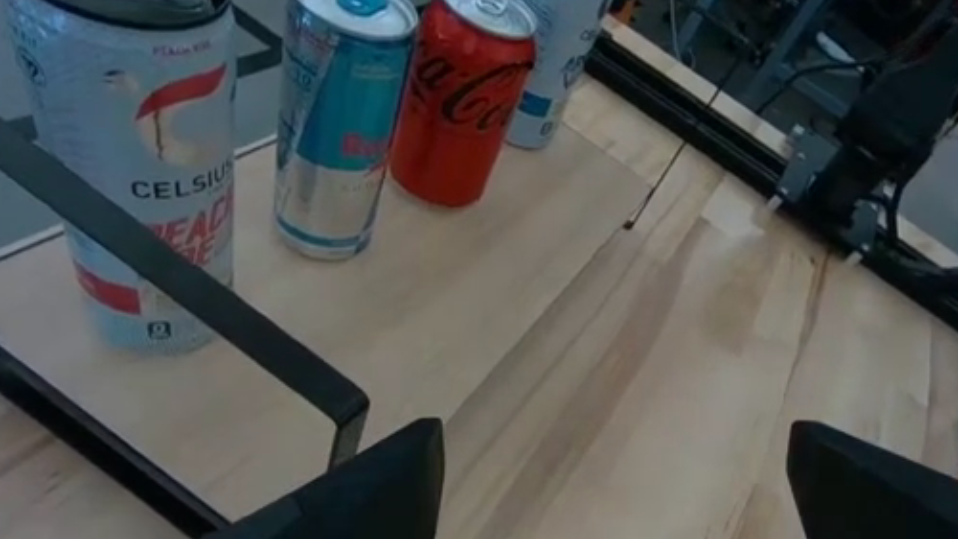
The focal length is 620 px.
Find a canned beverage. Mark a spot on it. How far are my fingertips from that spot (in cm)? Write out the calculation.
Where the fingertips would meet: at (631, 454), depth ≈ 11.0 cm
Canned beverage: at (349, 29), depth ≈ 24.6 cm
Forward = object depth − fingertip depth = 24.6 − 11.0 = 13.6 cm
Right of the fingertips ≈ -9.9 cm
Down from the fingertips ≈ -14.5 cm
Straight-line distance = √(forward² + right² + down²) = √(13.6² + (-9.9)² + (-14.5)²) = 22.2 cm
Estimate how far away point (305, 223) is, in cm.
31.8
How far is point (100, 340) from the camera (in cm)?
26.9
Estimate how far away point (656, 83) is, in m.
0.74
